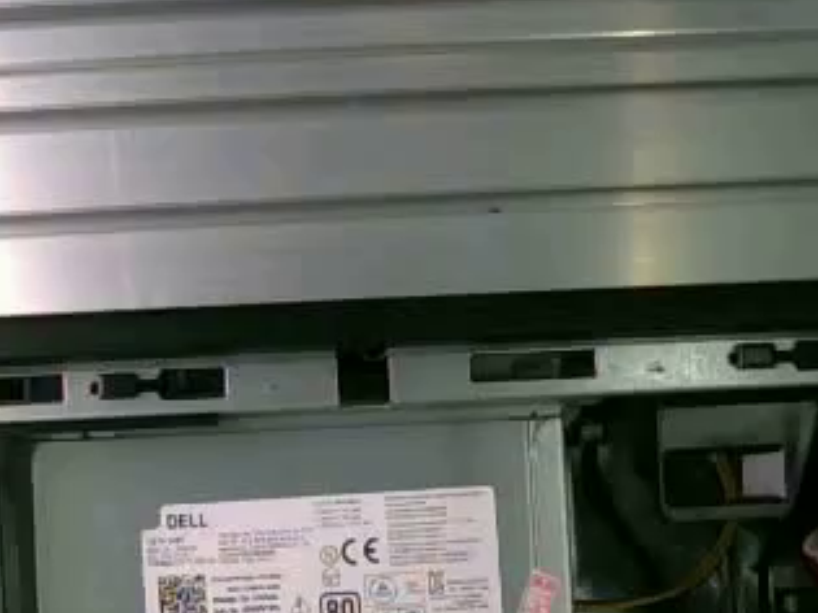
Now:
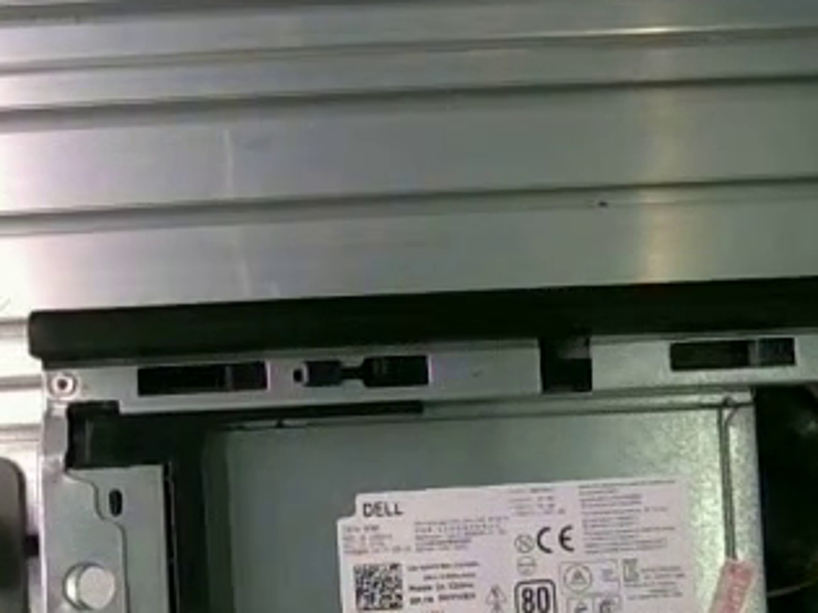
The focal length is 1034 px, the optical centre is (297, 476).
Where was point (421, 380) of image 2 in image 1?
[218, 393]
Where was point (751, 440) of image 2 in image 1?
[558, 452]
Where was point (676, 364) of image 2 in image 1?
[477, 376]
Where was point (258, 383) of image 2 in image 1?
[55, 395]
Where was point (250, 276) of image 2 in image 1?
[130, 285]
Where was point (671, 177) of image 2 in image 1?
[553, 185]
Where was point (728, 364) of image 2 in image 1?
[529, 376]
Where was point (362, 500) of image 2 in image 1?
[167, 511]
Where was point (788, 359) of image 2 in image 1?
[589, 371]
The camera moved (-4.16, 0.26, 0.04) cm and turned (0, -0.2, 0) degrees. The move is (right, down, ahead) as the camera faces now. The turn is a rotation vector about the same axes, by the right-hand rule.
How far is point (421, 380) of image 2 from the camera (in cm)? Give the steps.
In image 1: (218, 393)
Lens distortion: small
Corrected for the turn = (218, 393) rotated by (0, 0.2, 0) degrees = (222, 393)
Shift in x = 222 - 421 = -199 px
Pixels from centre = 222 - 297 = -75 px
Depth = (focal length * move right - pixels from centre * move ahead) / shift = (1034 * (-4.16) - (-75) * 0.04) / (-199) = (-4301.44 - (-3)) / (-199) = -4298.44 / (-199) = 21.6 cm
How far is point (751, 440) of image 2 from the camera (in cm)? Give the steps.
In image 1: (558, 452)
Lens distortion: small
Corrected for the turn = (558, 452) rotated by (0, 0.2, 0) degrees = (562, 452)
Shift in x = 562 - 751 = -189 px
Pixels from centre = 562 - 297 = 265 px
Depth = (focal length * move right - pixels from centre * move ahead) / shift = (1034 * (-4.16) - 265 * 0.04) / (-189) = (-4301.44 - 10.6) / (-189) = -4312.04 / (-189) = 22.8 cm
